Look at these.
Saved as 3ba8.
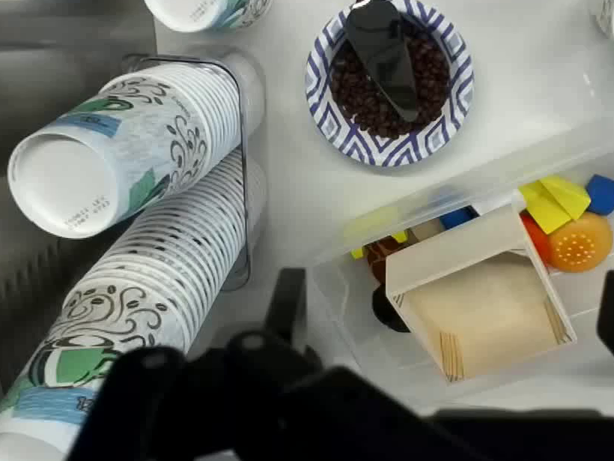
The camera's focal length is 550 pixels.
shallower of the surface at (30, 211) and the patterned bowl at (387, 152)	The surface at (30, 211).
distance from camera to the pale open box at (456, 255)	46.0 centimeters.
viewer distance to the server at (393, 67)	44.4 centimeters.
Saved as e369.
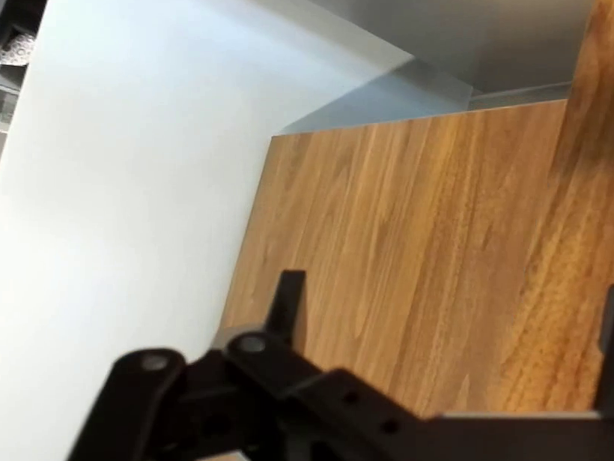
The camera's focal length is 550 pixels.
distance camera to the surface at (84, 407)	76.6 centimeters.
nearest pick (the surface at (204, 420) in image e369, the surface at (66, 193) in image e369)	The surface at (204, 420) in image e369.
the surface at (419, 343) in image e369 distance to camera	40.8 centimeters.
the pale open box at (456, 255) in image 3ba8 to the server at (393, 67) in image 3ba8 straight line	16.5 centimeters.
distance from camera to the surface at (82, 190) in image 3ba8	27.5 centimeters.
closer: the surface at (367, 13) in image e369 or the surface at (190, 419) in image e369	The surface at (190, 419) in image e369.
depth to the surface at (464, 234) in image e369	39.1 centimeters.
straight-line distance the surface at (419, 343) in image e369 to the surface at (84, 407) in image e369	54.6 centimeters.
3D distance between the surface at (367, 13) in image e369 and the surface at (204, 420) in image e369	63.5 centimeters.
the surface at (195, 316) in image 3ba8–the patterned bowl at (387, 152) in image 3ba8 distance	22.0 centimeters.
